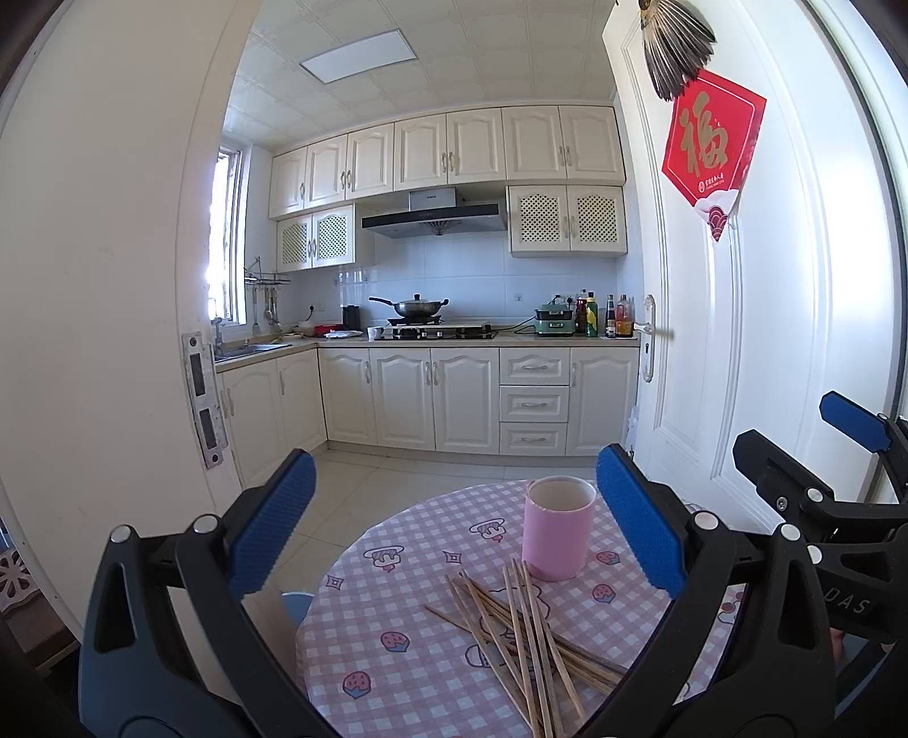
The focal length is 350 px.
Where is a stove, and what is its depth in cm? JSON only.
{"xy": [398, 331], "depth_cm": 224.4}
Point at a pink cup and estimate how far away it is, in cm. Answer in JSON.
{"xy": [559, 549], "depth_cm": 32.3}
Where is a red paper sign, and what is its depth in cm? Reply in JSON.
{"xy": [710, 111], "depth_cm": 43.3}
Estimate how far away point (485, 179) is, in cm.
196.4
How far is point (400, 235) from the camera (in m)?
2.394
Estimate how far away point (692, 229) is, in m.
0.631
